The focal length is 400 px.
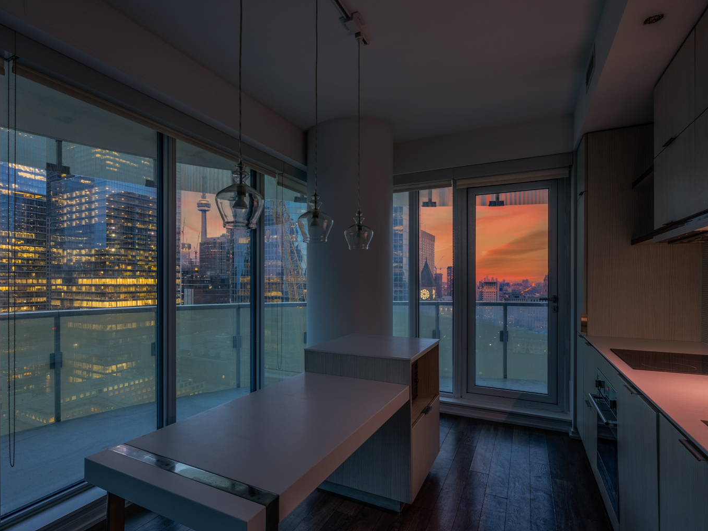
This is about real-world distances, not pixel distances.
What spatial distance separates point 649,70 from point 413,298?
8.73 ft

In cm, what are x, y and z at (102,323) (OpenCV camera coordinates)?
(-152, 35, 225)

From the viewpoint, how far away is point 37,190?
1936mm

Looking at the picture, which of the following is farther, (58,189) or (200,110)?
(200,110)

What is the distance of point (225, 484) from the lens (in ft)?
3.43

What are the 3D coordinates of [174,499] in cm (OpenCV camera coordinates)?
(-48, 62, 99)

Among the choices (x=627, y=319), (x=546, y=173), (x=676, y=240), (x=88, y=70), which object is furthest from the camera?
(x=546, y=173)

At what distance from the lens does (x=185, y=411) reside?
2725mm

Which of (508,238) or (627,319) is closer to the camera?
(627,319)

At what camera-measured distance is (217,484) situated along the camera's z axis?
3.41 feet

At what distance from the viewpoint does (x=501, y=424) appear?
389 cm

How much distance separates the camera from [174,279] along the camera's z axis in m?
2.63

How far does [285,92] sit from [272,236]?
1.28 m

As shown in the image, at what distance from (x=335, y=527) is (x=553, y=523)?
120 centimetres

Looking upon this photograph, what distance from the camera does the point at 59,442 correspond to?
2.02 meters

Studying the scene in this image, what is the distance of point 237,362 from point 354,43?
259 centimetres

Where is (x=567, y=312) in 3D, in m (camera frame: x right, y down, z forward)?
(1.92, 0.44, 3.88)

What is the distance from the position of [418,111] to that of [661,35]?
1.77m

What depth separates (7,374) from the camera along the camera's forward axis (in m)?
1.75

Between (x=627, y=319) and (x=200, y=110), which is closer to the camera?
(x=200, y=110)

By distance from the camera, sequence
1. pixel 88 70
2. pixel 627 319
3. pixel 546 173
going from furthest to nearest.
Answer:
pixel 546 173
pixel 627 319
pixel 88 70

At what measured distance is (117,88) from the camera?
7.15 feet

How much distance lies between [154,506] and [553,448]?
10.7 ft
